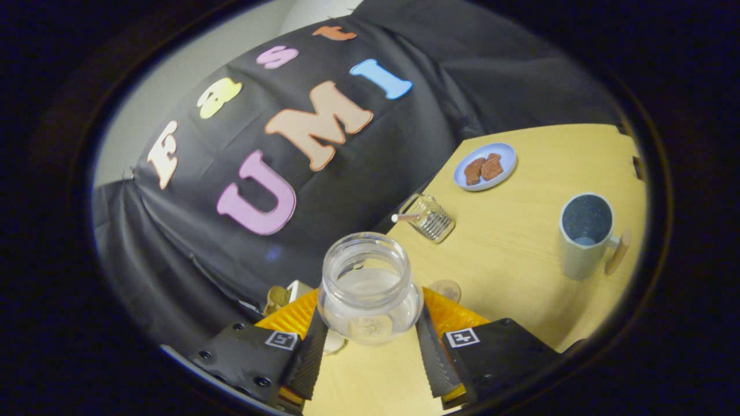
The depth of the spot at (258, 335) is 6.0 cm.
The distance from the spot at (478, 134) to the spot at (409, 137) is 44.6 cm.
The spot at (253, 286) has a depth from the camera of 60.5 cm.
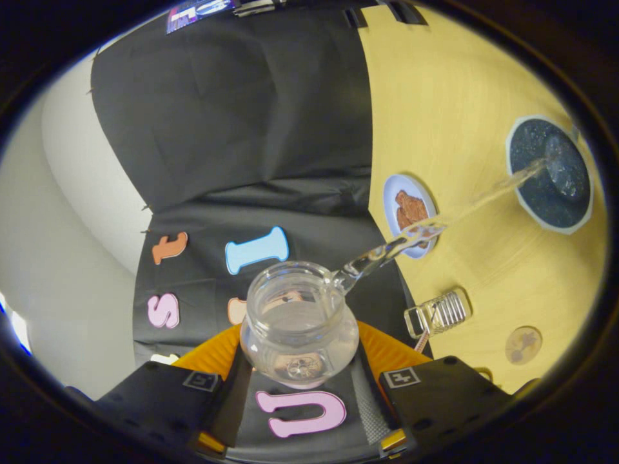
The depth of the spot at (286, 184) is 109.1 cm.
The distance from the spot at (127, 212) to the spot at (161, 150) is 97.1 cm.
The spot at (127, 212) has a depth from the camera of 128.0 cm.
